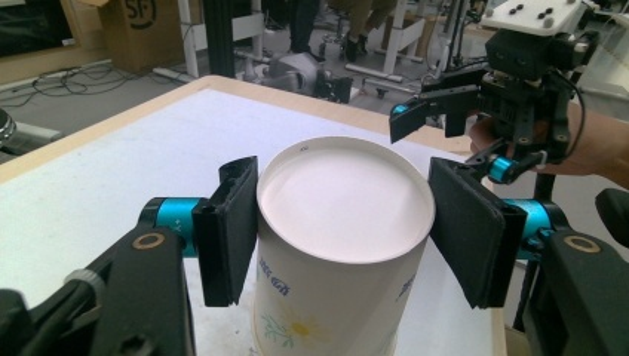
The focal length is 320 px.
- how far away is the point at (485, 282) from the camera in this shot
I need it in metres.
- 0.073 m
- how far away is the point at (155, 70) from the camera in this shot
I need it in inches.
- 91.4 in
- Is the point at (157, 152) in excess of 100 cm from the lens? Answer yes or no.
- No
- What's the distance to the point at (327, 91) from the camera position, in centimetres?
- 199.7 cm
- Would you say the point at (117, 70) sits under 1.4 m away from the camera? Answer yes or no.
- No
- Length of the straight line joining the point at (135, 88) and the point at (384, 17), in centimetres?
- 216.1 cm
